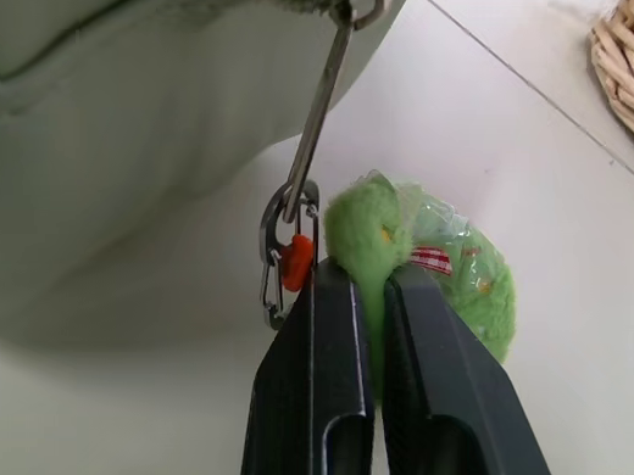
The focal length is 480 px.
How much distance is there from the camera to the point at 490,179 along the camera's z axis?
204 millimetres

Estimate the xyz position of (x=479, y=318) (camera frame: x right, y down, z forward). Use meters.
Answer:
(0.036, 0.018, 0.107)

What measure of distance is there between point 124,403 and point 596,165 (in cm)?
24.5

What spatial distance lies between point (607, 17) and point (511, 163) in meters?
0.168

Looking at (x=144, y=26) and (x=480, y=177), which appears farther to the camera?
(x=480, y=177)

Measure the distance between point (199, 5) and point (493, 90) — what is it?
20.8 centimetres

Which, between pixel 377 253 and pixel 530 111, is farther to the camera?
pixel 530 111

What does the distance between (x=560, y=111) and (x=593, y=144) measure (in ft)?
0.079

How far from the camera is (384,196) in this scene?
0.090 metres

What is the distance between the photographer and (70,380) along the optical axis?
3.94 inches

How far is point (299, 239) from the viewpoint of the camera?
0.097 metres

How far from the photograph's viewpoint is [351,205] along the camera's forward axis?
0.286 ft

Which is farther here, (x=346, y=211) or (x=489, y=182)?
(x=489, y=182)

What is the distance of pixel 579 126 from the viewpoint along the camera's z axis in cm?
25.8

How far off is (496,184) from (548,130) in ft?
0.215

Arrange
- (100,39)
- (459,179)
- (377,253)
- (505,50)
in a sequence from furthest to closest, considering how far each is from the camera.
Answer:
1. (505,50)
2. (459,179)
3. (377,253)
4. (100,39)

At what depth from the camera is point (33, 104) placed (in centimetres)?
6.0

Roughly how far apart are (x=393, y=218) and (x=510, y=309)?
0.137 ft

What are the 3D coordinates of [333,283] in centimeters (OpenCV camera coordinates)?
(0.3, 0.7, 7.6)

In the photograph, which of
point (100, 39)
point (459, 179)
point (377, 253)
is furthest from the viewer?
point (459, 179)

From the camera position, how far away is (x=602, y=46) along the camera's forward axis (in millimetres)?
289

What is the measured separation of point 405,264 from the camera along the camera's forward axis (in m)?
0.086

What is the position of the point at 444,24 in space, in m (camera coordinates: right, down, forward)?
(0.068, -0.113, 0.257)
